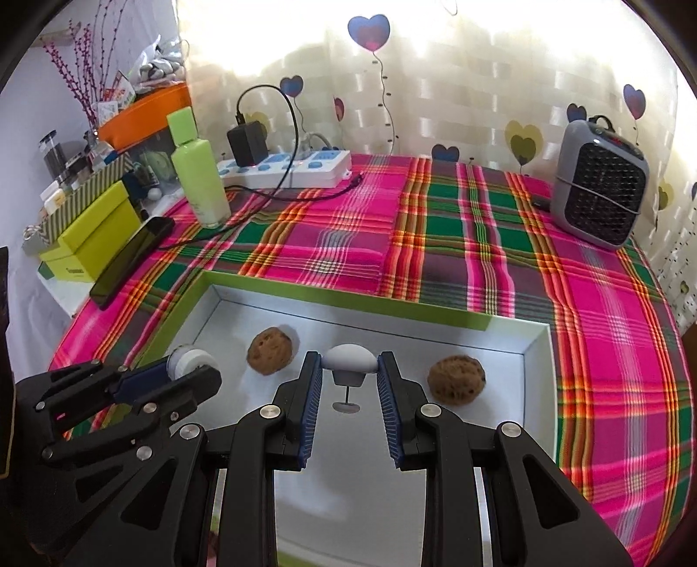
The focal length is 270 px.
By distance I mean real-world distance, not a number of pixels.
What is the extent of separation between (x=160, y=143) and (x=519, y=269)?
1.950 feet

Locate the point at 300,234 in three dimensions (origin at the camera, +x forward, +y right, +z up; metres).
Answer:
(0.253, -0.044, 0.056)

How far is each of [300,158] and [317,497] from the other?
381 mm

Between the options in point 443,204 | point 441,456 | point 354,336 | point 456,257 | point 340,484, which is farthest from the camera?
point 443,204

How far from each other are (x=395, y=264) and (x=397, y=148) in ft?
0.916

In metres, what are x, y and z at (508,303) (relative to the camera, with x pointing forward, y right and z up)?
(0.175, 0.122, -0.008)

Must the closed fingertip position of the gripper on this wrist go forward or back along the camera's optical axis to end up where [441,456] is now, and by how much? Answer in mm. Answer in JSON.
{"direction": "back", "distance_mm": 72}

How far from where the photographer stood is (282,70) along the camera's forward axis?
1.112ft

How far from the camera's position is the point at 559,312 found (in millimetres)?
161

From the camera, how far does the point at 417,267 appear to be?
0.207 metres

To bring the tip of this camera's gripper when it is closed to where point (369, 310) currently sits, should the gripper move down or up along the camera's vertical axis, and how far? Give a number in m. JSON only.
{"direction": "up", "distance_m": 0.026}

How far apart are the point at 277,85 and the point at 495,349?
51.7cm

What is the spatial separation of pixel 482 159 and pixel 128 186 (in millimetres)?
696

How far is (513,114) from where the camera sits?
284mm

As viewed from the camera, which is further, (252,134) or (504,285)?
(252,134)

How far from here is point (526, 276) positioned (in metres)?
0.190

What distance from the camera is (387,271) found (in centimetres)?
20.8

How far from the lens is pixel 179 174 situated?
0.797ft

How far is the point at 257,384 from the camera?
15.9 centimetres

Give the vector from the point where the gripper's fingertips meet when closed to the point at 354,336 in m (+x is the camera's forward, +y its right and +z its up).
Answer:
(0.044, 0.004, 0.008)

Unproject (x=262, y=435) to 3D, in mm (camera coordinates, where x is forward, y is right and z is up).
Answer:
(67, -24, -41)

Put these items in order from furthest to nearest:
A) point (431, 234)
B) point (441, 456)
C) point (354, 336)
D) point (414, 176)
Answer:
point (414, 176) → point (431, 234) → point (354, 336) → point (441, 456)

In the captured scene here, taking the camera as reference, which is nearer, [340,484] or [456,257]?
[340,484]

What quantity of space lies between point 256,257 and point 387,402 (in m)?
0.198

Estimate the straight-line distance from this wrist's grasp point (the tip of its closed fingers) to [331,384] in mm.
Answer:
33

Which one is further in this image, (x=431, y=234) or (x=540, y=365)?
(x=431, y=234)

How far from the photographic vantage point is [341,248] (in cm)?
23.0
